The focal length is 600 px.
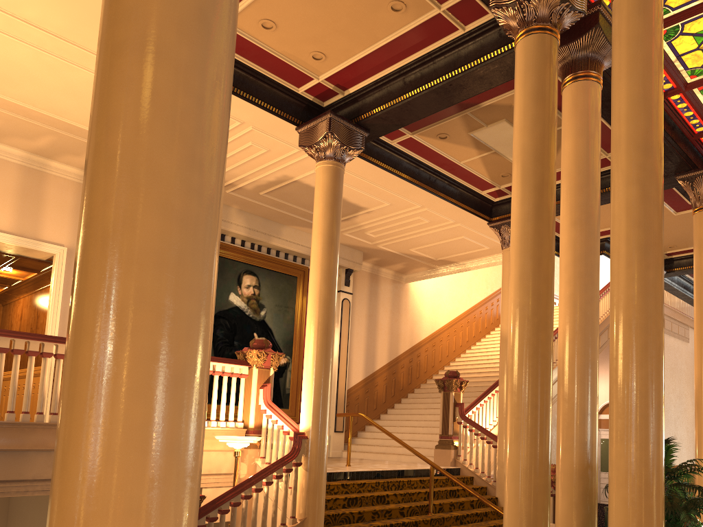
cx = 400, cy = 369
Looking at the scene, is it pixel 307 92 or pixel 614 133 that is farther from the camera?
pixel 307 92

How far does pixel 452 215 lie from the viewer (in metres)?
11.5

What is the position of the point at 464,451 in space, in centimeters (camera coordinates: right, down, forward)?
(121, 149, 1081)

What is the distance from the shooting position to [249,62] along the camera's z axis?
22.0 feet

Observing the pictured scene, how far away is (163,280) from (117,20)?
68 cm

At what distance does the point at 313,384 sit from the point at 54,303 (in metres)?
5.40

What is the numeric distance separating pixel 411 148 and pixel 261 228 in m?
4.42

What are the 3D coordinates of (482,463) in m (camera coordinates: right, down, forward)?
(1.51, 1.65, 10.52)

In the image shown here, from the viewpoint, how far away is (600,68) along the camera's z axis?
546cm

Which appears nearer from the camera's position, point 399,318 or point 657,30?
point 657,30

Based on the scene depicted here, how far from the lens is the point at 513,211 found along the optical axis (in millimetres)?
4758

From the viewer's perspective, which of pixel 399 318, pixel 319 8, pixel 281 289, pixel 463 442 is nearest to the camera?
pixel 319 8

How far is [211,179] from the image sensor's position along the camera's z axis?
1573 mm

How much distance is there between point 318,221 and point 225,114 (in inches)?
226

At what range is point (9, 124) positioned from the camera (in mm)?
8531

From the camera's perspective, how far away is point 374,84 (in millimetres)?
7029

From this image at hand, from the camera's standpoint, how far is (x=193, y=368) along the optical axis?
1.51 m

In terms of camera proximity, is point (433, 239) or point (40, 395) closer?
point (40, 395)

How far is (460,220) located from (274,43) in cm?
599

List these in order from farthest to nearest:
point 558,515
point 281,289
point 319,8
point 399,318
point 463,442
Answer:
point 399,318 → point 281,289 → point 463,442 → point 319,8 → point 558,515

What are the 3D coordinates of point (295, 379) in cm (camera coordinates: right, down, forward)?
(-221, 20, 1283)

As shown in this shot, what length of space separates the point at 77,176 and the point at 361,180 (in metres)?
4.75

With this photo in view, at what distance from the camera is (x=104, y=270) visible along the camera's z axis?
143 centimetres
